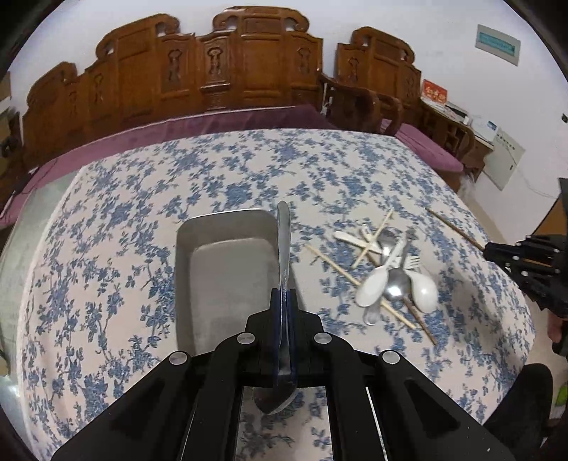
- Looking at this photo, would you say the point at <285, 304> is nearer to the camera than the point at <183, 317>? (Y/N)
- Y
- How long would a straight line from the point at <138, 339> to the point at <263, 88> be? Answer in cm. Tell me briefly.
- Around 122.0 centimetres.
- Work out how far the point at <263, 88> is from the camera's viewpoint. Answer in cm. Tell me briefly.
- Looks like 97.0 centimetres.
